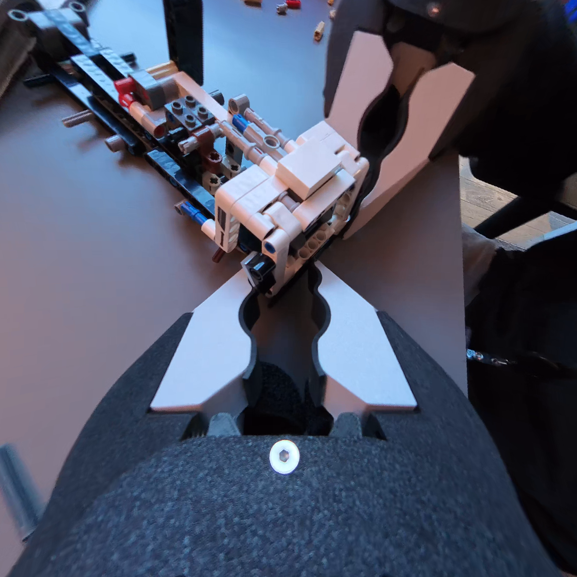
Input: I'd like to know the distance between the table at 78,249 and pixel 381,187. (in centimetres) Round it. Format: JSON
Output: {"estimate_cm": 17}
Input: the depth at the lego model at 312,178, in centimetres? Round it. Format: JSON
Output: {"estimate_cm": 9}
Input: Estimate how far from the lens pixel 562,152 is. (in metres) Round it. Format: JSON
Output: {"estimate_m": 0.24}
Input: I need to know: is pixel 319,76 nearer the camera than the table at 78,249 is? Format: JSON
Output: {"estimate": false}
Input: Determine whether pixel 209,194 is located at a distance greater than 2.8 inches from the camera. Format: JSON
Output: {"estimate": true}
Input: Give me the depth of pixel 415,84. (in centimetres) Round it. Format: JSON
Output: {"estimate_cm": 13}
